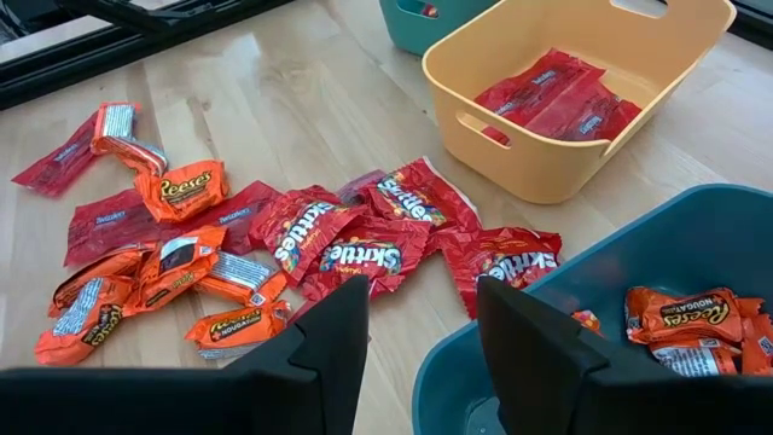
Out of the red packet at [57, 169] and the orange bin at [647, 48], the one positioned farther from the gripper's fingertips is the red packet.
Looking at the orange candy wrapper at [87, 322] and the dark teal bin at [693, 248], the one lying farther from the gripper's fingertips is the orange candy wrapper.
